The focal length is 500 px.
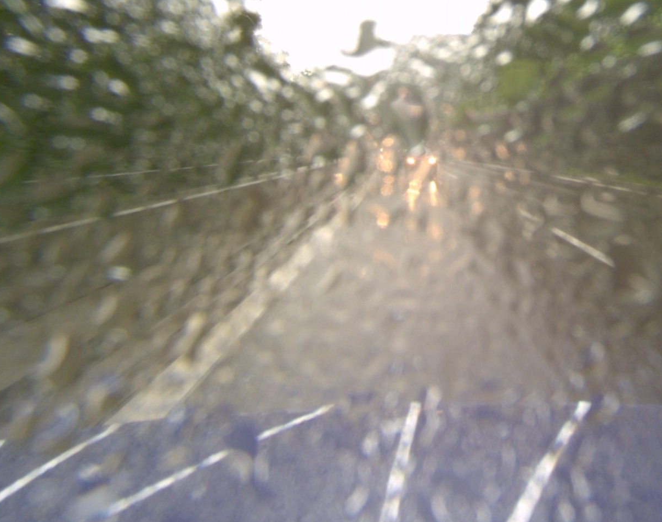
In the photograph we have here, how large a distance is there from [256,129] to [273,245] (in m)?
15.6

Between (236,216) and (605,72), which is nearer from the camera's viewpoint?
(236,216)

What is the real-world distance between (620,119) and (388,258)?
1616cm

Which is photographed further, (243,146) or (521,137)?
(521,137)

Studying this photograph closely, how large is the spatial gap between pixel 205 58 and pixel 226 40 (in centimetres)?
578

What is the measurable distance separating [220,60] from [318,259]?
28.0 metres

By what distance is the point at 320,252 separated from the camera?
8451 mm

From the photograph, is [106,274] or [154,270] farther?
[154,270]

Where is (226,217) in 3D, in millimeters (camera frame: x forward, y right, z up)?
(8835, -1672, 770)

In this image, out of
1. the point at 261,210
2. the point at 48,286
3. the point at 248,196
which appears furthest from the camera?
the point at 261,210

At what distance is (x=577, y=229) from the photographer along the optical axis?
28.0ft

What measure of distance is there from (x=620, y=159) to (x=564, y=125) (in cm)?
828

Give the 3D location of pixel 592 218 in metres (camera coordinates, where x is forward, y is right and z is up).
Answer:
(9.54, 5.37, 0.78)

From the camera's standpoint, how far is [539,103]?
30.3m

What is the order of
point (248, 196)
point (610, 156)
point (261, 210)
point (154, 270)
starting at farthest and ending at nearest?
point (610, 156) → point (261, 210) → point (248, 196) → point (154, 270)

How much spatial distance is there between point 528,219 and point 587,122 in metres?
15.1

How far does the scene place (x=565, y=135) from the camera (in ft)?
78.8

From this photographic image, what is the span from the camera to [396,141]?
9.36 m

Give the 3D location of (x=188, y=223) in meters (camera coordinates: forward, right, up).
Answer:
(7.51, -1.92, 0.57)

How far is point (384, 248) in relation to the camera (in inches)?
325

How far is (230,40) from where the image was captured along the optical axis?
35.3m

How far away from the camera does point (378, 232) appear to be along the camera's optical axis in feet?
31.8

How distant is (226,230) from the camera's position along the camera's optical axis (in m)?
8.92
